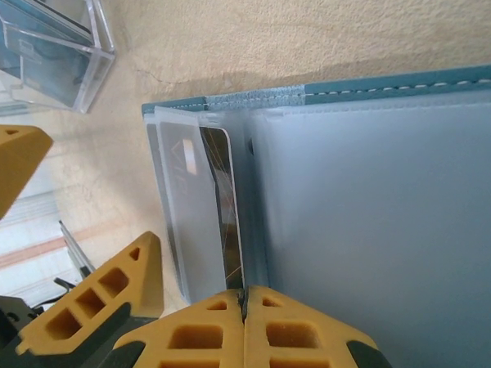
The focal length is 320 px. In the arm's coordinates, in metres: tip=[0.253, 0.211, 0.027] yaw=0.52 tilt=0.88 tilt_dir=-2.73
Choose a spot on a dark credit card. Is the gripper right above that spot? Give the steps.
Dark credit card: pixel (230, 222)
Going straight down, the gripper lands at: (288, 279)
Error right in the image ≈ -0.022 m
Error up in the image ≈ 0.015 m
Image right, in the arm's axes = (cos(yaw), sin(yaw)) = (cos(0.52), sin(0.52)) = (0.868, 0.497)
Image up, in the arm's axes = (-sin(yaw), cos(yaw)) = (-0.497, 0.868)
Move = error right × image right + error up × image up = -0.022 × (0.868, 0.497) + 0.015 × (-0.497, 0.868) = (-0.027, 0.002) m
New position = tip + move = (0.253, 0.211) + (-0.027, 0.002) = (0.226, 0.213) m
Distance to move = √((-0.027)² + 0.002²) = 0.027 m
Lined up (within 0.02 m)? 0.027 ≥ 0.02, so no
